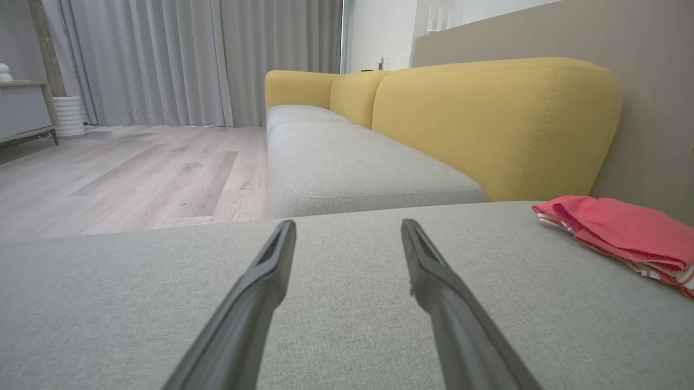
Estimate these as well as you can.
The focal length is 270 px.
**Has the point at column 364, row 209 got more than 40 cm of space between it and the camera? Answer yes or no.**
yes

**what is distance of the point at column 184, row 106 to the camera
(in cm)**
The point at column 184, row 106 appears at a camera distance of 308.5 cm.

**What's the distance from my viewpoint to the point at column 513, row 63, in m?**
The z-distance from the camera to the point at column 513, row 63 is 0.730 m.

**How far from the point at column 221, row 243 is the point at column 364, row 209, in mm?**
Straight-line distance, the point at column 364, row 209 to the point at column 221, row 243: 339 mm.

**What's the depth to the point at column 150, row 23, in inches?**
From the viewpoint of this photo, the point at column 150, row 23 is 106.0 in away.

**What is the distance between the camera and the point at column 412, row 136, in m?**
The point at column 412, row 136 is at a depth of 1.157 m.

